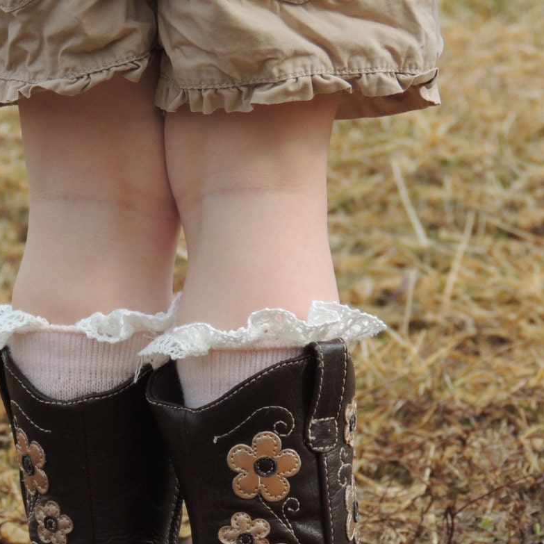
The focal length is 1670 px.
Camera-to-white sock near (75, 362) range?
Options: 174 mm | 296 mm | 861 mm | 505 mm
861 mm
